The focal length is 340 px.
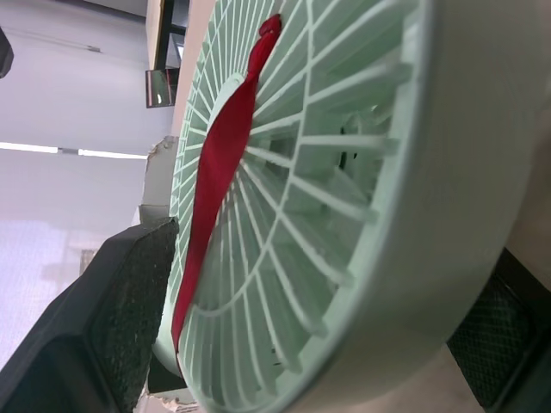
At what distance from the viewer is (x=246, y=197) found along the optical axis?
0.272 ft

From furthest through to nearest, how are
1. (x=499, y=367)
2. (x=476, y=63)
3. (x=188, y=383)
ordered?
(x=188, y=383)
(x=499, y=367)
(x=476, y=63)

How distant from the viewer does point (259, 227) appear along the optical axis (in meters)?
0.073

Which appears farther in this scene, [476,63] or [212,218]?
[212,218]

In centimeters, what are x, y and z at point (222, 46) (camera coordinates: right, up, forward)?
(-2.1, 6.2, 13.2)

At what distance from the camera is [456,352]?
0.242 ft

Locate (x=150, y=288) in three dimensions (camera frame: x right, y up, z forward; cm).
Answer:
(-2.9, -1.9, 7.9)

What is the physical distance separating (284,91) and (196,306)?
63 mm

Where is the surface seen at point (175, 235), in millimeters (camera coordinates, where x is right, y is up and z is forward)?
(-32, -9, 107)

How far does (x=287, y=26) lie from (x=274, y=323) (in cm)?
6.9

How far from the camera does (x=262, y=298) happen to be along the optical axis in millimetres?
64

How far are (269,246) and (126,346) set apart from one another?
3.4 centimetres

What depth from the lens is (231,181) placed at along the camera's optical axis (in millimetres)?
95

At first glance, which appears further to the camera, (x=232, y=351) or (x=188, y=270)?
(x=188, y=270)

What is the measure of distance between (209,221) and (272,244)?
43 millimetres

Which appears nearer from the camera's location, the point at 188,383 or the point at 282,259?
the point at 282,259

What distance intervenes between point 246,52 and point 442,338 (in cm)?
9.9

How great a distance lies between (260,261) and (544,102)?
0.085m

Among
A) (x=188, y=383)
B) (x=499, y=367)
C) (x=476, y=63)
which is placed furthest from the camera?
(x=188, y=383)

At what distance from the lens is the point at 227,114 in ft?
0.316

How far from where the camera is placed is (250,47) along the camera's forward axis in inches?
4.28

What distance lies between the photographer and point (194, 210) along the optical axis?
0.106 metres

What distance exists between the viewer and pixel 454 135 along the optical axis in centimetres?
4.4
